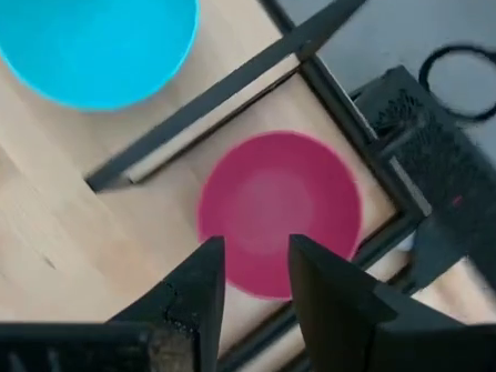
<question>Tell me the gap between the fingertips and the magenta bowl at (280, 211).
A) 0.25 m
B) 0.95 m
C) 0.13 m
D) 0.49 m</question>
<answer>A) 0.25 m</answer>
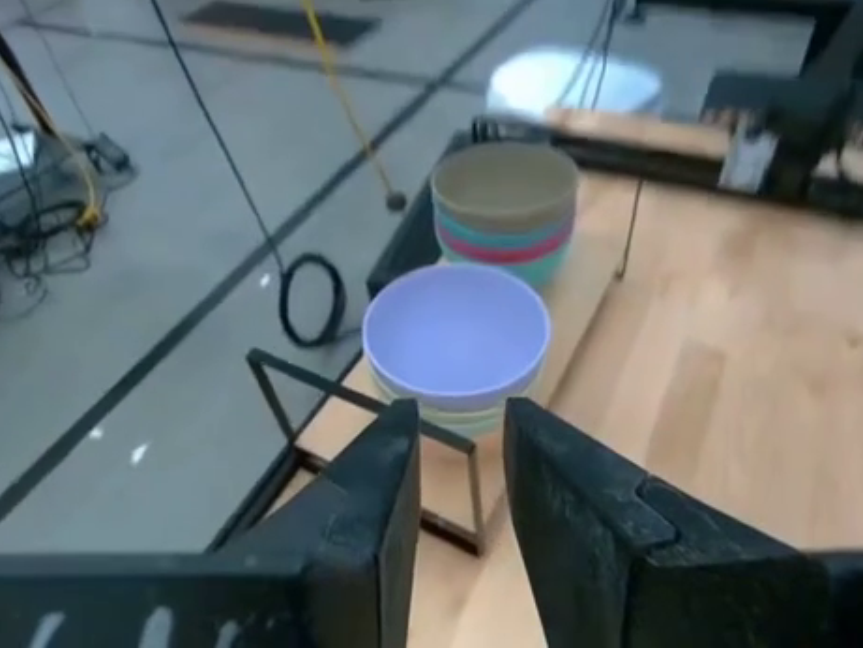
<question>Tell me the gap between the fingertips and the lavender bowl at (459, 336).
A) 0.19 m
B) 0.39 m</question>
<answer>B) 0.39 m</answer>
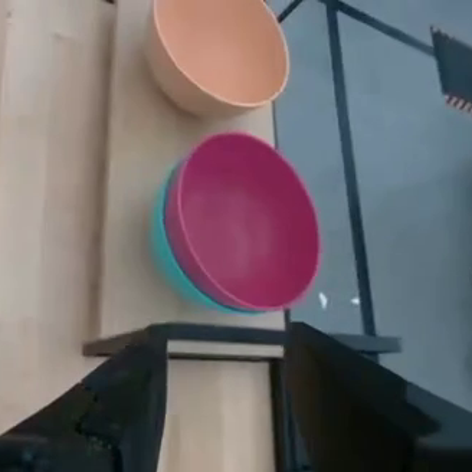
<question>Tell me the gap between the fingertips and the teal bowl at (159, 236).
A) 0.56 m
B) 0.12 m
C) 0.06 m
D) 0.27 m</question>
<answer>D) 0.27 m</answer>
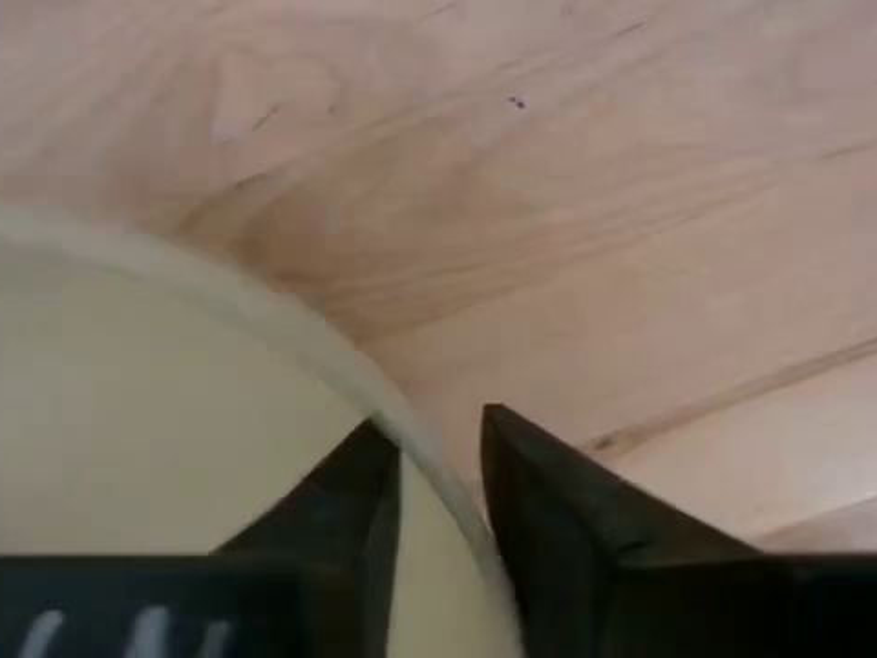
<question>Tell me the gap between the fingertips and the pale yellow bowl at (75, 421).
A) 0.14 m
B) 0.09 m
C) 0.21 m</question>
<answer>B) 0.09 m</answer>
